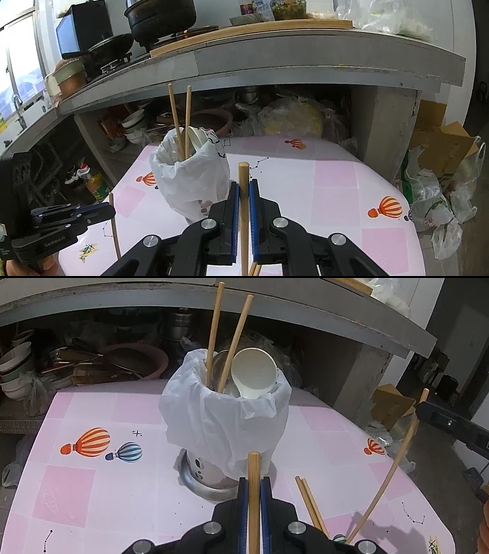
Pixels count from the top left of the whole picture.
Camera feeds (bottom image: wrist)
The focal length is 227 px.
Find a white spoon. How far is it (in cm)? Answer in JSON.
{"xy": [254, 373], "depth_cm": 26.3}
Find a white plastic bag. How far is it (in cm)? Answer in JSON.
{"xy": [216, 426], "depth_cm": 21.4}
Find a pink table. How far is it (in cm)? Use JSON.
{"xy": [112, 489], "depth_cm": 26.5}
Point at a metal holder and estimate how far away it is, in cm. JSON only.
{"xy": [198, 488], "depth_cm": 30.2}
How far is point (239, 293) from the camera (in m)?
0.307
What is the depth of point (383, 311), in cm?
37.7
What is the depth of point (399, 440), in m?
1.260
